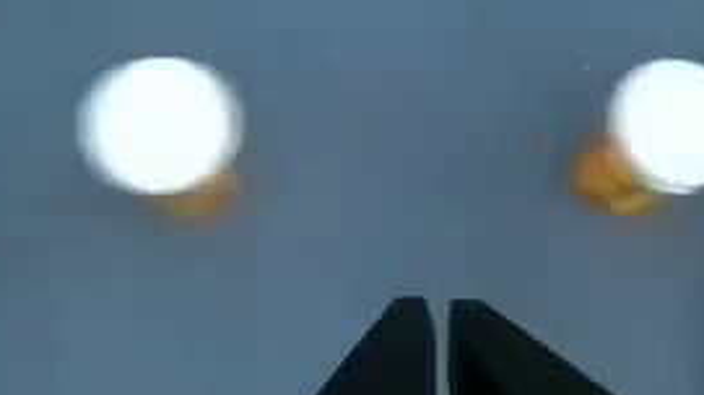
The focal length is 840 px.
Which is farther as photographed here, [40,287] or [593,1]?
[593,1]

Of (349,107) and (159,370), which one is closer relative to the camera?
(159,370)

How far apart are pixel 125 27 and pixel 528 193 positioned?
0.571ft

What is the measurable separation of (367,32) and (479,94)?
52mm

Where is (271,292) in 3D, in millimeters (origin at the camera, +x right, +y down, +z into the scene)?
(-30, 35, 320)

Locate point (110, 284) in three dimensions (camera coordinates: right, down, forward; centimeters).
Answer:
(-8.9, 3.2, 31.8)

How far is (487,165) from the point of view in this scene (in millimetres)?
336

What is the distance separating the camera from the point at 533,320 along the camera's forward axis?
32.2 centimetres

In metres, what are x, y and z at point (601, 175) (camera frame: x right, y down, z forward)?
(0.094, -0.008, 0.316)

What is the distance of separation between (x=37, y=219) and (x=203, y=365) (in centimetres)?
8.4

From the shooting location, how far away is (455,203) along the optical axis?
332 mm

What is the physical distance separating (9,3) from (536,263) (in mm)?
233

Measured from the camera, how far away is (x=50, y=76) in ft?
1.103

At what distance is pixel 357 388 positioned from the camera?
0.079 m

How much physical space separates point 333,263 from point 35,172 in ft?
0.390

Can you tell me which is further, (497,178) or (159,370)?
(497,178)

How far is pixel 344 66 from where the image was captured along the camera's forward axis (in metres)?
0.344

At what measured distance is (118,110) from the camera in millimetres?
268

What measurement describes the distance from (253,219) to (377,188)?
0.163 ft

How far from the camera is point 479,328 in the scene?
0.308 feet

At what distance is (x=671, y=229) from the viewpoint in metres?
0.333
